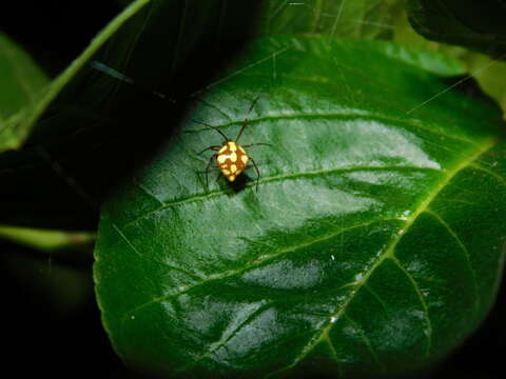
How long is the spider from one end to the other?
0.6 inches
